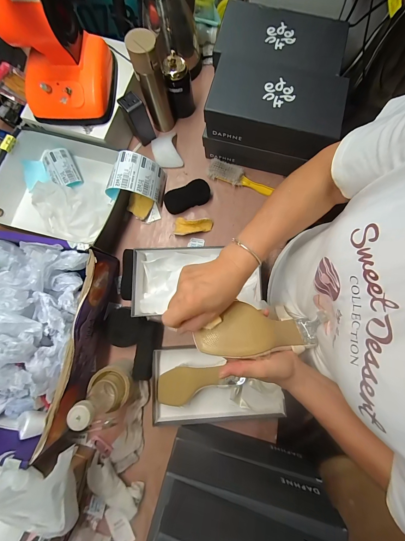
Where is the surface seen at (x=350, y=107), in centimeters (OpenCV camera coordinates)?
(48.8, -54.2, 68.9)

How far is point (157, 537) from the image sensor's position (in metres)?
0.323

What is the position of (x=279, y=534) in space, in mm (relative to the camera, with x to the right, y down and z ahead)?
(117, 382, 375)

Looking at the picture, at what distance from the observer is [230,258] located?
12.66 inches

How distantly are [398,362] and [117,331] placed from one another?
1.777ft

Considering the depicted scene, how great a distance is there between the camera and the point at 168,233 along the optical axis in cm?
65.1

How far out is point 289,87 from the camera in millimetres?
467

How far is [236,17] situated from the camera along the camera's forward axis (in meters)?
0.501

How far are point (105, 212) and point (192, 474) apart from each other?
22.93 inches

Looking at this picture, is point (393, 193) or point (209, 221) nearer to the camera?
point (393, 193)

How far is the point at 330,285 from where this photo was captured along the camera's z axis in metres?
0.271

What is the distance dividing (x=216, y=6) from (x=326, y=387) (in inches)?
40.40

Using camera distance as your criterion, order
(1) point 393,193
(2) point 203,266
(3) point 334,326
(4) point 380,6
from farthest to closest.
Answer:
(4) point 380,6
(2) point 203,266
(3) point 334,326
(1) point 393,193

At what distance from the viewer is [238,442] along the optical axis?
21.66 inches

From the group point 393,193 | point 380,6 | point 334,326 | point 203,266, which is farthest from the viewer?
point 380,6

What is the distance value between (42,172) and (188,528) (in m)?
0.808

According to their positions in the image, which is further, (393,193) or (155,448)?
(155,448)

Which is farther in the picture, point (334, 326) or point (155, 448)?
point (155, 448)

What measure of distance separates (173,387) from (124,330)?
17.5 centimetres

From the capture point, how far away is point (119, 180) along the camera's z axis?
571mm

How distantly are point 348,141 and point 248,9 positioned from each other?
53.7 centimetres

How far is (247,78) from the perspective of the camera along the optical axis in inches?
18.45

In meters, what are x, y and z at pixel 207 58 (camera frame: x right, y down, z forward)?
(0.019, -0.677, 0.688)
